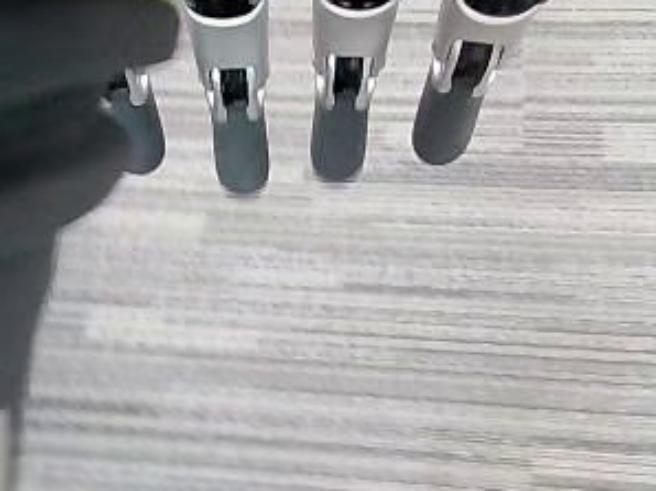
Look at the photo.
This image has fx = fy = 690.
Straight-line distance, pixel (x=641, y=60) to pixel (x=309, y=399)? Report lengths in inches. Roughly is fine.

16 inches

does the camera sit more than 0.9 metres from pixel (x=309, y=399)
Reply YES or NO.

NO

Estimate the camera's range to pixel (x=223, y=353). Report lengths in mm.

546 millimetres

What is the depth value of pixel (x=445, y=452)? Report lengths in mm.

522 millimetres

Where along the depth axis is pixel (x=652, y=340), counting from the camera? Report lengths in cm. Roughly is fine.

57 centimetres

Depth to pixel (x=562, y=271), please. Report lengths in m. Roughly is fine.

0.59 metres

